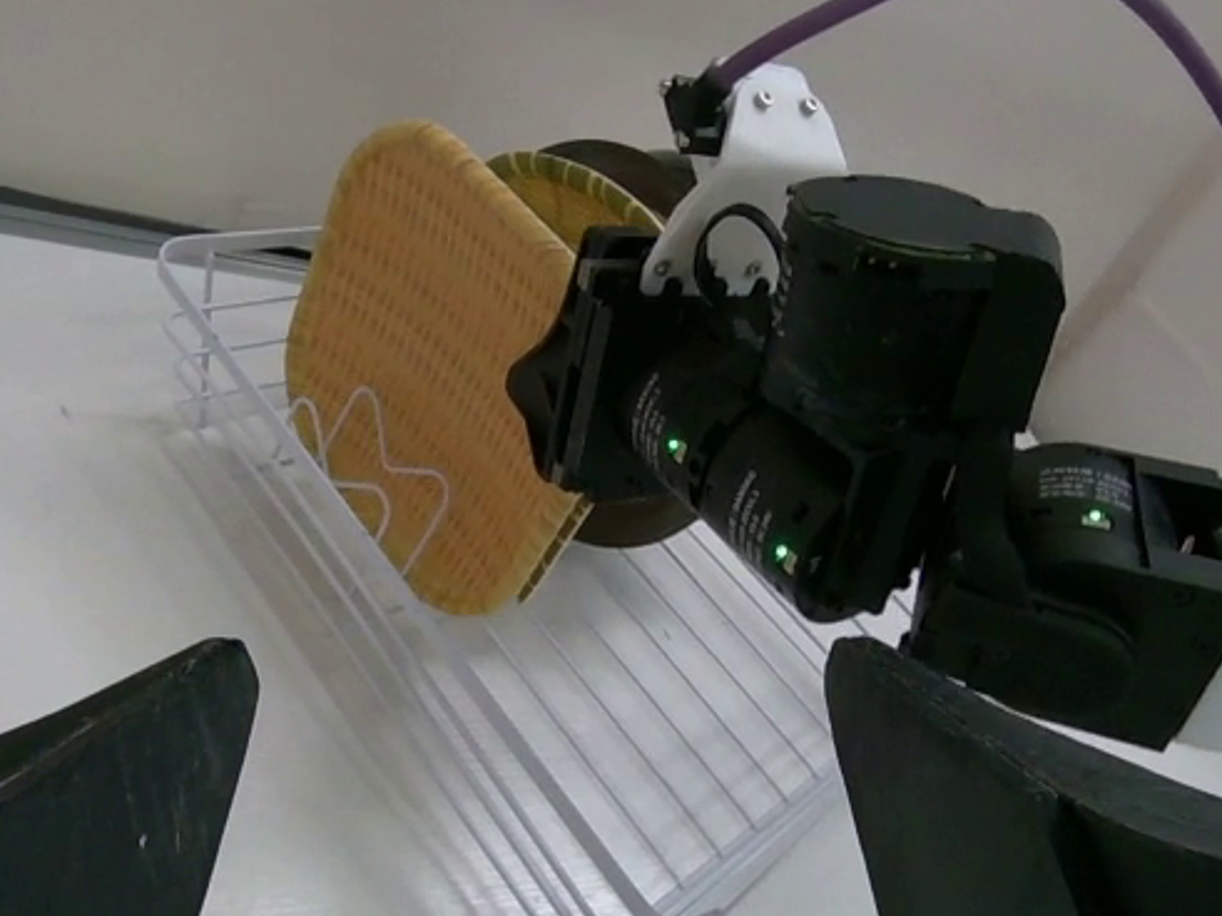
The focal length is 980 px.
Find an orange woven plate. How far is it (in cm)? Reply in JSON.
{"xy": [424, 362], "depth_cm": 47.2}
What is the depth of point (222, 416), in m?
0.569
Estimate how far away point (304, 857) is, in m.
0.421
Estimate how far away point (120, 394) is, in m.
0.549
